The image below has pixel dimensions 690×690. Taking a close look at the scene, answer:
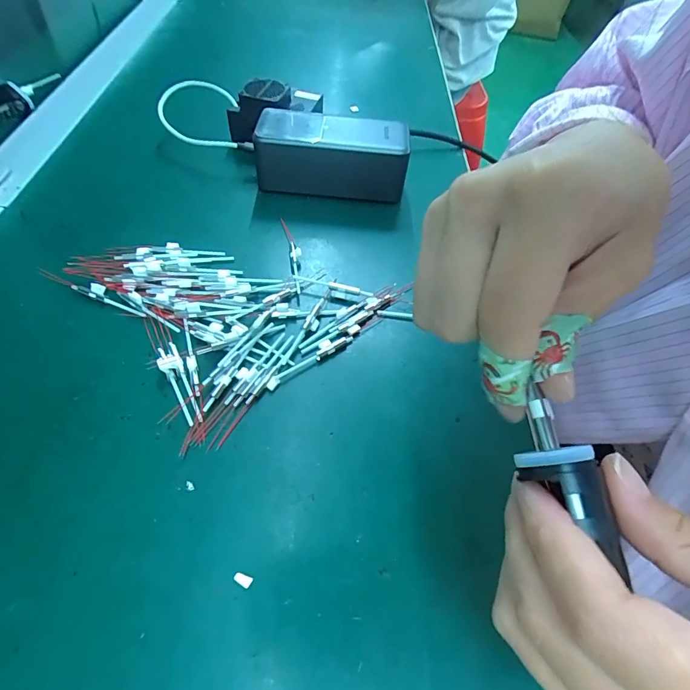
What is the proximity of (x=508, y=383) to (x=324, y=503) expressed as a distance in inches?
5.11

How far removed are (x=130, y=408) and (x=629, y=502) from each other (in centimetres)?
24.2

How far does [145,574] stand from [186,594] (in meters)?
0.02

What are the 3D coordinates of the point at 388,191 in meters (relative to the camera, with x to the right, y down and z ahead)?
(0.039, -0.136, 0.365)

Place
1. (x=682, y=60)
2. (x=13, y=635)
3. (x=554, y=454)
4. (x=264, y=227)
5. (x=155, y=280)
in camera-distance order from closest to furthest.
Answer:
(x=554, y=454) < (x=13, y=635) < (x=682, y=60) < (x=155, y=280) < (x=264, y=227)

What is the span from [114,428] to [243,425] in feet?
0.24

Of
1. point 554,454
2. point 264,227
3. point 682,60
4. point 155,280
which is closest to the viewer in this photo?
point 554,454

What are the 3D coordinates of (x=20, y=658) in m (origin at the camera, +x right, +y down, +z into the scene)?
(-0.135, 0.130, 0.171)

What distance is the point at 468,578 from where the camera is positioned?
0.643 ft

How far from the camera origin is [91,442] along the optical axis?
229 millimetres

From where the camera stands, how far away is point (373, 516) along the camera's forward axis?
215 millimetres

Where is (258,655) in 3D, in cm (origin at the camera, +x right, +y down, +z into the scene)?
(-3.8, 13.5, 17.9)

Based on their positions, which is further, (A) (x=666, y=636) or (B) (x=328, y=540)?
(B) (x=328, y=540)

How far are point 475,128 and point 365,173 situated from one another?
933mm

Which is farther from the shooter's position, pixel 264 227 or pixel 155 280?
pixel 264 227

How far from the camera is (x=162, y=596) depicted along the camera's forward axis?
18.9 centimetres

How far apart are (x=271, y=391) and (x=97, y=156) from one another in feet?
1.07

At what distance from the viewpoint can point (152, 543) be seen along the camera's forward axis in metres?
0.20

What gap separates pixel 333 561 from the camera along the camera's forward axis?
203 millimetres

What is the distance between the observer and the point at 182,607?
187mm

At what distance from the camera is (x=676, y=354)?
0.626 feet

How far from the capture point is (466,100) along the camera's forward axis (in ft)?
3.44
